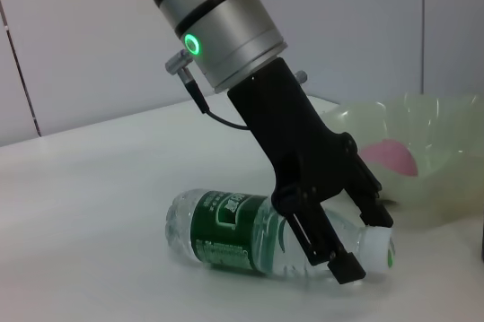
How far off is the white cap at (375, 247) from the bottle at (220, 229)? Answer in a sentence.
Answer:
A straight line from the bottle at (220, 229) to the white cap at (375, 247) would be 0.115 meters long.
Please work out how wide the white cap is. Tell me briefly.
Answer:
The estimated width of the white cap is 0.023 meters.
Give me the range from the camera to the white cap. Answer in a sentence.
Answer:
Relative to the camera, the white cap sits at a depth of 0.380 meters.
